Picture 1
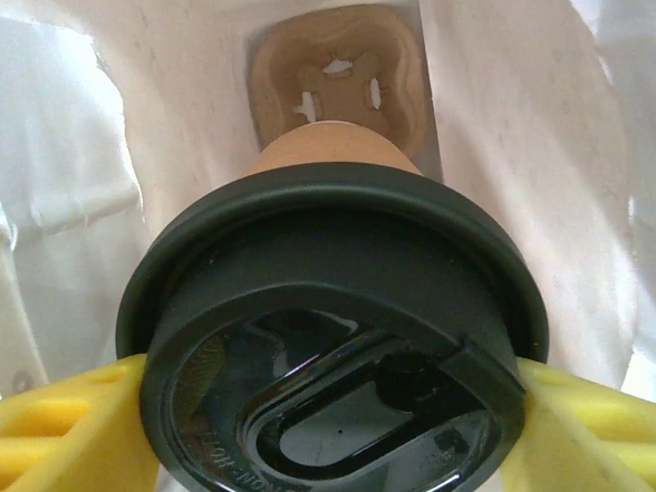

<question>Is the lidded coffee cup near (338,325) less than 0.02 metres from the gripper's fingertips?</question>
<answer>No.</answer>
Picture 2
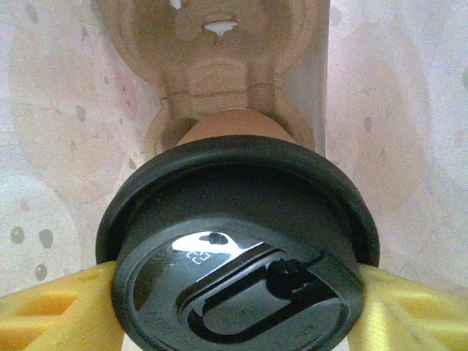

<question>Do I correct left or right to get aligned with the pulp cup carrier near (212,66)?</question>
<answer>Left.</answer>
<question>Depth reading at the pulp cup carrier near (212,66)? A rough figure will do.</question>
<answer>0.15 metres.</answer>
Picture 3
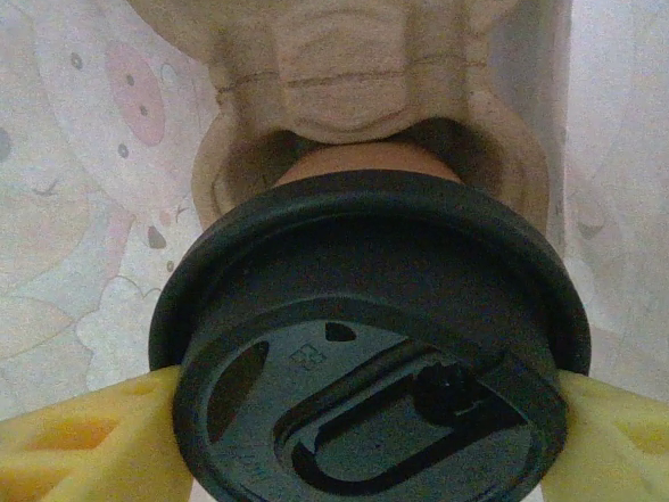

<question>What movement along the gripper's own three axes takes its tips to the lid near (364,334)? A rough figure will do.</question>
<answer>Left by 0.00 metres / up by 0.03 metres / back by 0.01 metres.</answer>
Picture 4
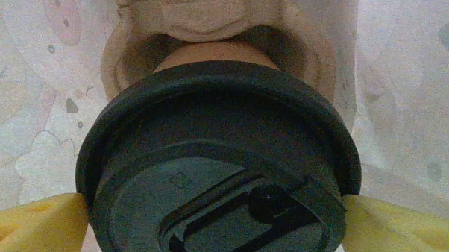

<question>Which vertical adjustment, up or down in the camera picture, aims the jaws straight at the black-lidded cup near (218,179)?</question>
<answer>Up.</answer>
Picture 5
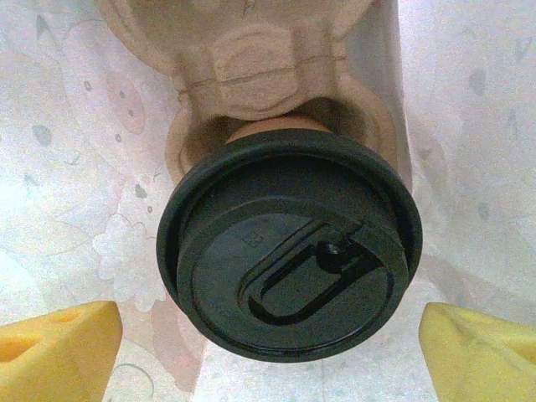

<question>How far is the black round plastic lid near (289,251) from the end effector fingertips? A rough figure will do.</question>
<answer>0.02 metres.</answer>
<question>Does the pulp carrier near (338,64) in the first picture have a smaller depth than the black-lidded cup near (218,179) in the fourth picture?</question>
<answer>No.</answer>
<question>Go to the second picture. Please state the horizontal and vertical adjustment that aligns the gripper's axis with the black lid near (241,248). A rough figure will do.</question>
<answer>Right by 0.00 metres / up by 0.03 metres.</answer>
